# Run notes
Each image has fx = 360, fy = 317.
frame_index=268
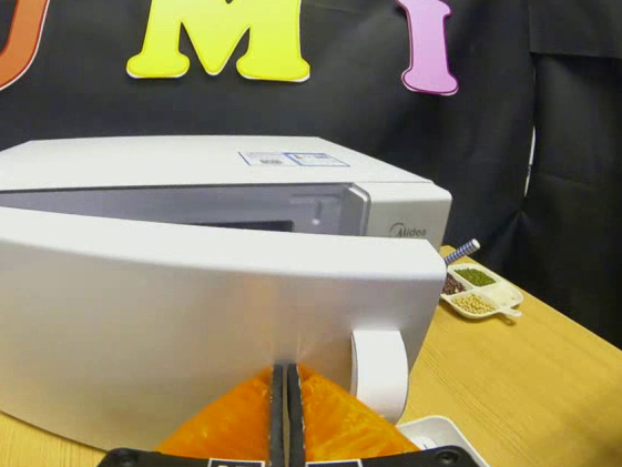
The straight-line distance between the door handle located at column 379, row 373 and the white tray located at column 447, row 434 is 21 centimeters.
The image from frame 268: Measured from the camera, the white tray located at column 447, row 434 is 25 centimeters away.
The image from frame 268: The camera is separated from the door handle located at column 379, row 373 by 13 centimeters.
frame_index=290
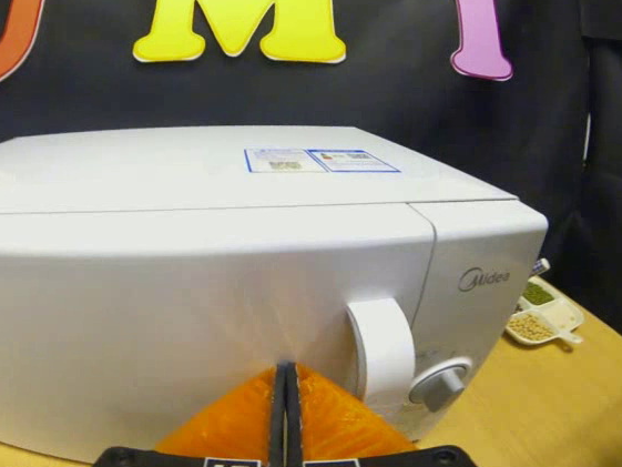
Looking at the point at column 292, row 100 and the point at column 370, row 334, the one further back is the point at column 292, row 100.
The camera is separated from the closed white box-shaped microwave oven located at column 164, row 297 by 11 centimeters.
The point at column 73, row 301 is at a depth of 10 centimeters.
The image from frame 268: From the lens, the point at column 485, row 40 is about 70 centimeters away.
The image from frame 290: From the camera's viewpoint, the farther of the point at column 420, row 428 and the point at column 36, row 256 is the point at column 420, row 428.
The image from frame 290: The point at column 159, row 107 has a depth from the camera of 48 centimeters.
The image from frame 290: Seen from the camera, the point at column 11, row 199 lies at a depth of 12 centimeters.
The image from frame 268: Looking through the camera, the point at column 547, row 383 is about 33 centimeters away.
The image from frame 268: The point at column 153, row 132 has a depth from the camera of 56 centimeters.
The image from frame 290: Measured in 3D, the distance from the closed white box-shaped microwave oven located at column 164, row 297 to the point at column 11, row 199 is 10 centimeters.
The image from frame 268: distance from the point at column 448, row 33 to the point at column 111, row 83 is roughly 74 centimeters
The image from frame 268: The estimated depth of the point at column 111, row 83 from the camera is 49 centimeters.
